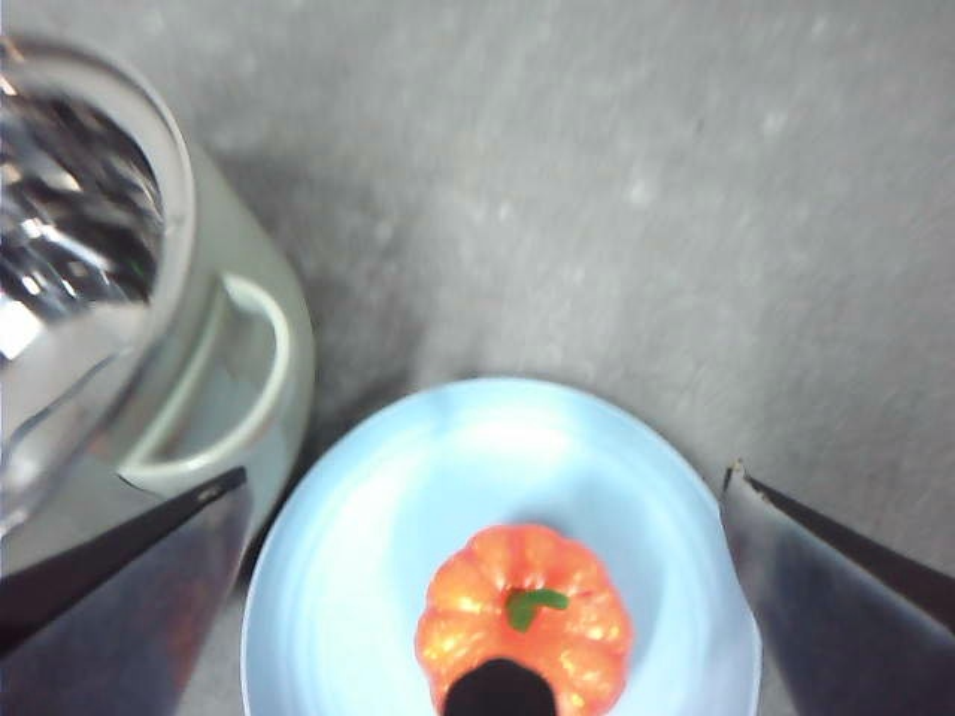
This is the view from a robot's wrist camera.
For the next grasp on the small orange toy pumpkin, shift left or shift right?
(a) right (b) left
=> (a) right
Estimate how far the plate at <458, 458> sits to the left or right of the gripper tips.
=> left: 0.014 meters
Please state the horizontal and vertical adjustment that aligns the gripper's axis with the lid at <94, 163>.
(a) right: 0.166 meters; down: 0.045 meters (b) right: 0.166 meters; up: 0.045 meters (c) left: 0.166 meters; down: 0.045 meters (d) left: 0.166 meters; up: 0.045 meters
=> (d) left: 0.166 meters; up: 0.045 meters
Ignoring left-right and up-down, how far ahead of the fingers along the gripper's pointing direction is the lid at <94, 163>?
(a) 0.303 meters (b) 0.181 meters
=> (b) 0.181 meters
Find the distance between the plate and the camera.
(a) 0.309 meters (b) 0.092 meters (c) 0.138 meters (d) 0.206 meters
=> (a) 0.309 meters
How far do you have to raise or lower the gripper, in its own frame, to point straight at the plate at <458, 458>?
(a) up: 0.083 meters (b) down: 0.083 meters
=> (b) down: 0.083 meters
